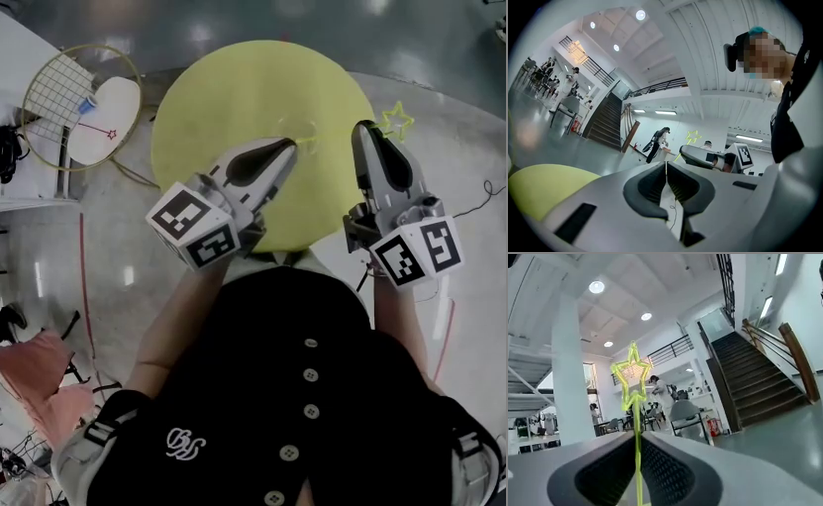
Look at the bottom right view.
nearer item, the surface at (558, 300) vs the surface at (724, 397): the surface at (558, 300)
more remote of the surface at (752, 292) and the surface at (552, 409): the surface at (552, 409)
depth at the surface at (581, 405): 3.7 feet
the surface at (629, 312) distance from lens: 22.4 feet
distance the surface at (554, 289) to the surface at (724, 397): 10.0 feet
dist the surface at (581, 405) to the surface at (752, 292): 12.6 feet
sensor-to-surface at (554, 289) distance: 4.2 feet
